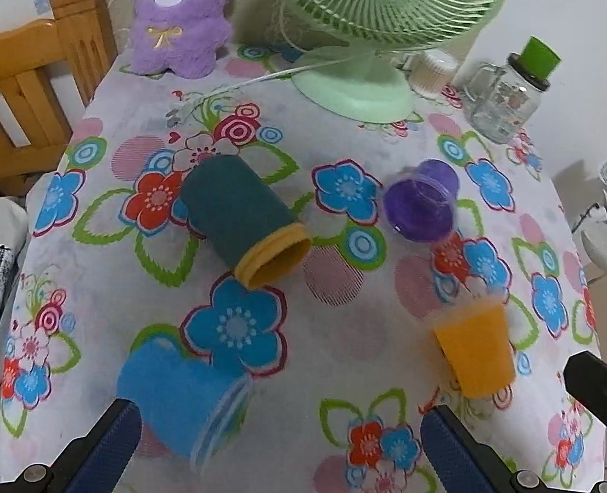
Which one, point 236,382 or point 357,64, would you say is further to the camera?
point 357,64

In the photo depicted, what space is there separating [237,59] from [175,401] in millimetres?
452

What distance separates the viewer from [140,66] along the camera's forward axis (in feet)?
1.228

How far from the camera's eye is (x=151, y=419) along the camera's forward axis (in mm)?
172

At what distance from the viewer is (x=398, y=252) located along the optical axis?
0.321 meters

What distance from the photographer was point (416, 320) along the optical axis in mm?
292

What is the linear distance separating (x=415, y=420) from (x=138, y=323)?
9.74 inches

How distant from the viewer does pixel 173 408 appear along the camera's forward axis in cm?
16.9

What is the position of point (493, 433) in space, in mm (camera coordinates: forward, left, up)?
(252, -190, -170)

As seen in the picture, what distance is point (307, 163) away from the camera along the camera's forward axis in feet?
1.159

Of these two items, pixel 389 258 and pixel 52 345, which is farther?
pixel 389 258

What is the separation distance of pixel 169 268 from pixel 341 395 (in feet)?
0.588

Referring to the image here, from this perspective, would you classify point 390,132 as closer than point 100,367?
No

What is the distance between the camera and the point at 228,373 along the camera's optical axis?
0.241 metres

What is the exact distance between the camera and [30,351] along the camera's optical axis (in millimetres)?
211

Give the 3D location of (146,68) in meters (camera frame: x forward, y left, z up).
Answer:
(0.377, 0.203, 0.253)

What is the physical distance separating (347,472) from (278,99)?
1.345 feet

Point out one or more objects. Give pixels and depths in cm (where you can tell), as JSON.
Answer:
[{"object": "floral tablecloth", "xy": [330, 307], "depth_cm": 28.2}, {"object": "blue cup", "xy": [181, 406], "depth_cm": 16.8}, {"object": "purple cup", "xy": [421, 200], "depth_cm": 32.7}, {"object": "green lid", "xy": [539, 58]}]
